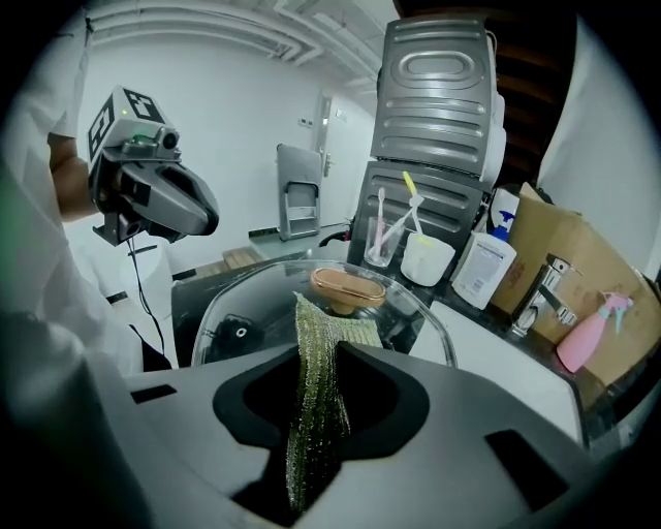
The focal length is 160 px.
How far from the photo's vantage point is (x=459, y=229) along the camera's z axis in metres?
0.478

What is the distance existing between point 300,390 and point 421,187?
0.705 meters

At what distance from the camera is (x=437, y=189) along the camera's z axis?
1.607 ft

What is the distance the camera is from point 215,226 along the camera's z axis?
0.406ft

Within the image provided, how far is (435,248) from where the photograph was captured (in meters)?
0.265

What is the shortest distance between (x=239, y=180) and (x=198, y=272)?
109.5 centimetres

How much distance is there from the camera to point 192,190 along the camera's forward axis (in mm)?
123

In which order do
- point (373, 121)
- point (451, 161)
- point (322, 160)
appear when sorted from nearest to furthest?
point (451, 161) → point (322, 160) → point (373, 121)

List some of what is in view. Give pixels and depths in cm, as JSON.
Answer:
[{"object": "green scrubbing cloth", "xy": [318, 362], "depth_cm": 8.4}]

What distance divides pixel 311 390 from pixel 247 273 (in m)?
0.229

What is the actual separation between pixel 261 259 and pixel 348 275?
1630mm

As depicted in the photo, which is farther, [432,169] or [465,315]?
[432,169]

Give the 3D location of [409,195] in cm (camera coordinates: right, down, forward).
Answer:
(33.5, -28.3, 57.1)

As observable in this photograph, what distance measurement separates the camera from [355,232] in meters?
0.823

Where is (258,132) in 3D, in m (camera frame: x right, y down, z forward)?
(-0.759, -1.436, 1.318)

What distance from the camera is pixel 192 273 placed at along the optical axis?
4.606ft

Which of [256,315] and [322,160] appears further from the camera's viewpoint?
[322,160]

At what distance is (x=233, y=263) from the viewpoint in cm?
149.6
